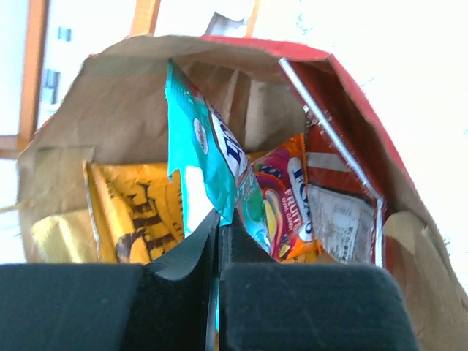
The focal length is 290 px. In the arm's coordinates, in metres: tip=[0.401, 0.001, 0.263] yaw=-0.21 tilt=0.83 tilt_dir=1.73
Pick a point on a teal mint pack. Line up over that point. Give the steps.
Teal mint pack: at (212, 162)
Spot straight below the gripper: (282, 181)
Error right in the picture ≈ 0.002 m
Error up in the picture ≈ 0.028 m
Picture right, in the arm's axes = (cos(yaw), sin(yaw)) = (cos(-0.21), sin(-0.21)) = (0.978, -0.208)
Picture up, in the arm's axes = (-sin(yaw), cos(yaw)) = (0.208, 0.978)
Move = error right × picture right + error up × picture up = 0.002 × (0.978, -0.208) + 0.028 × (0.208, 0.978) = (0.008, 0.027) m
New position = tip + move = (0.401, 0.001) + (0.008, 0.027) = (0.409, 0.028) m
Length of the move = √(0.008² + 0.027²) = 0.028 m
Lined up before moving (within 0.02 m)? 0.028 ≥ 0.02, so no
